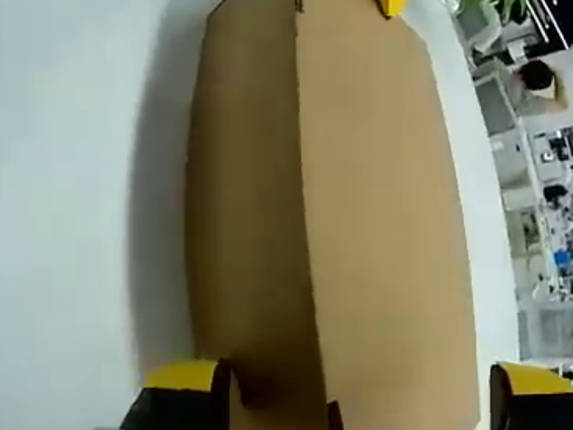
1. Say the depth of point (430, 144). Answer in a sentence.
Its depth is about 16.2 cm.
2. Depth to point (298, 365), please. Tell me briefly.
About 8.8 cm.
3. Camera distance of point (116, 355)? Answer in a sentence.
I'd say 12.1 cm.
4. Of point (100, 10) and point (501, 180), which sits deeper in the scene? Answer in a sentence.
I think point (501, 180).
5. Camera distance of point (280, 78)? Answer in a sentence.
That's 10.8 cm.
6. Work out how far point (323, 240) is from the camera's viewpoint. Answer in a sentence.
It's roughly 9.3 cm from the lens.
